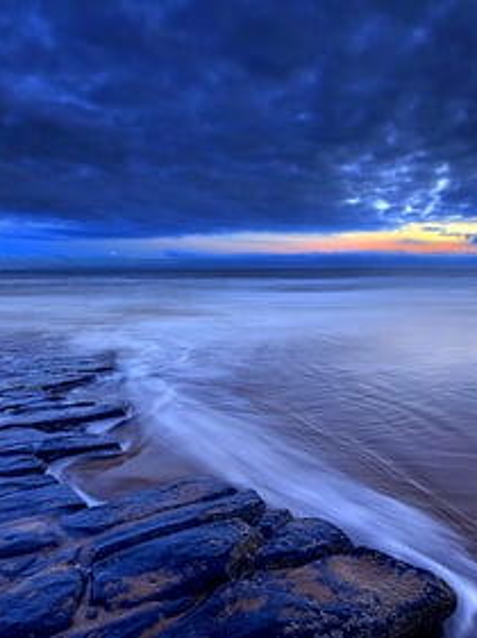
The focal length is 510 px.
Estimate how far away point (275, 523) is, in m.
3.147
